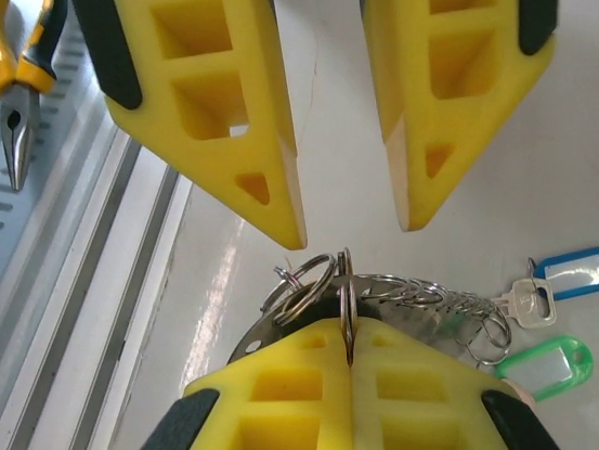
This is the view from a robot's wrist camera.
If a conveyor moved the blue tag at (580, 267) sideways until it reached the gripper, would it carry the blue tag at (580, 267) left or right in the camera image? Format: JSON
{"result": "left"}
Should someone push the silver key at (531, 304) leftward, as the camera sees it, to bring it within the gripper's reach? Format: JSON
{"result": "yes"}
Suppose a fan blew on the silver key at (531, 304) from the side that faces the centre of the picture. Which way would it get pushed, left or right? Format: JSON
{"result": "right"}
